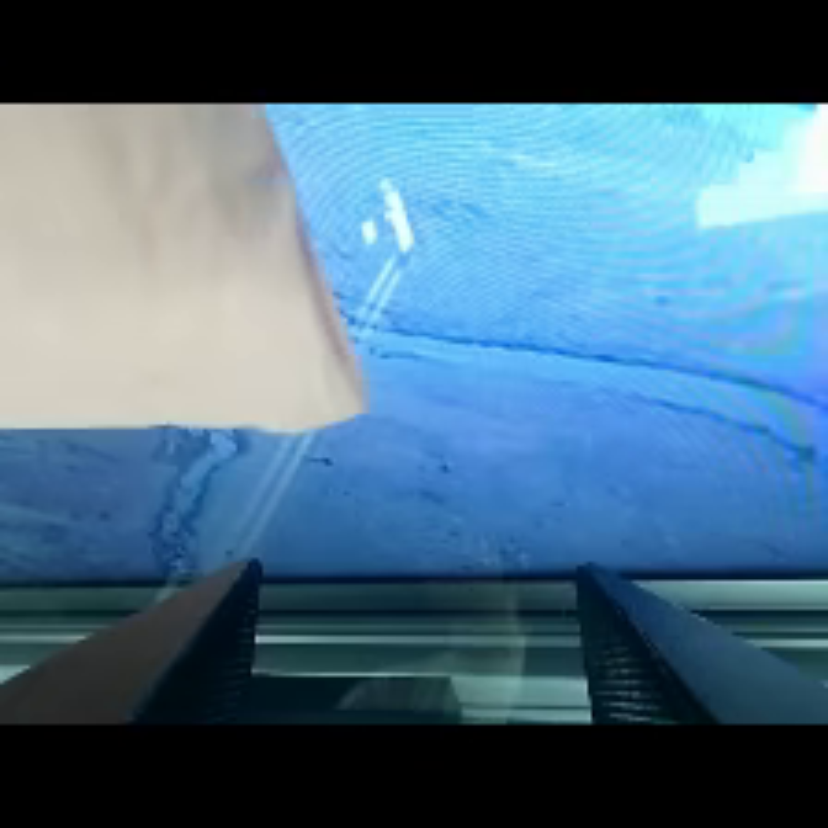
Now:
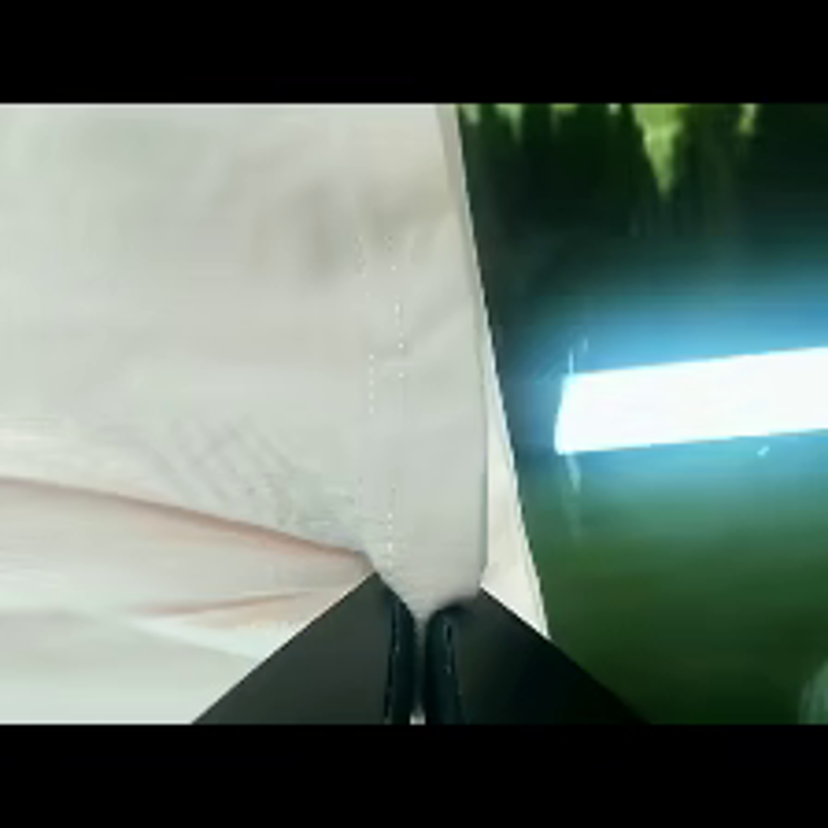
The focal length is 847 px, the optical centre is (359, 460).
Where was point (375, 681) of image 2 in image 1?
on the gripper
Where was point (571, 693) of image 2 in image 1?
on the gripper
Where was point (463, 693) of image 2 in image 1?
on the gripper
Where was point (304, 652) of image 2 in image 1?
on the gripper
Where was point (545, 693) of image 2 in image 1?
on the gripper
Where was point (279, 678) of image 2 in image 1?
on the gripper
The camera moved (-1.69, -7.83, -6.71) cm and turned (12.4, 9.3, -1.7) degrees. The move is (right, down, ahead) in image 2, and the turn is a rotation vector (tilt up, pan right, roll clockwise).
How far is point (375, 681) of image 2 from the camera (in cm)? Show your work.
Match in image 1: it moves with the camera, so can't triangulate
Depth by eye ~ 11.1 cm
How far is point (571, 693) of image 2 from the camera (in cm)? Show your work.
Match in image 1: it moves with the camera, so can't triangulate
Depth by eye ~ 10.6 cm
